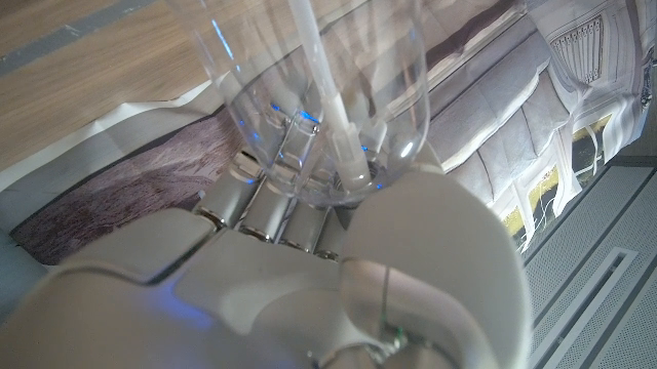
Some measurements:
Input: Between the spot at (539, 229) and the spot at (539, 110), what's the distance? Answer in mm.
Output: 327 millimetres
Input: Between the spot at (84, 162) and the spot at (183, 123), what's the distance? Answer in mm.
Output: 133 millimetres
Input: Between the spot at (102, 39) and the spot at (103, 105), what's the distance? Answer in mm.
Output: 126 millimetres
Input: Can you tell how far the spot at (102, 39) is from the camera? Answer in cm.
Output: 19.2 centimetres
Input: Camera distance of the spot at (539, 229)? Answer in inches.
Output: 27.3 inches
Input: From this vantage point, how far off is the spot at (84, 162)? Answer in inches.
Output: 11.7 inches
